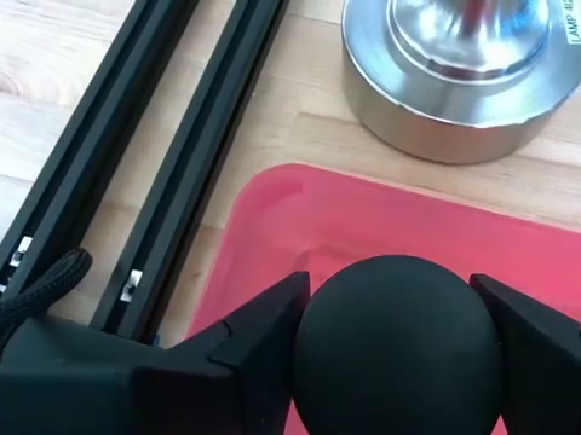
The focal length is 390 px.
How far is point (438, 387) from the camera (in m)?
0.076
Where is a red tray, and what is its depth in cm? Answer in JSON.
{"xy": [316, 219], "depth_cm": 17.3}
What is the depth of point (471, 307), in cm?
8.4
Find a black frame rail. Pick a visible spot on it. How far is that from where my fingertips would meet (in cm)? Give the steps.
Where the fingertips would meet: pixel (387, 289), depth ≈ 11.0 cm
Black frame rail: pixel (144, 278), depth ≈ 17.2 cm
Ahead = object depth - fingertip depth = 17.2 - 11.0 = 6.2 cm
Right of the fingertips ≈ -10.1 cm
Down from the fingertips ≈ 0.6 cm
Total distance = √(ahead² + right² + down²) = √(6.2² + (-10.1)² + 0.6²) = 11.9 cm
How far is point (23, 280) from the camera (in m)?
0.171
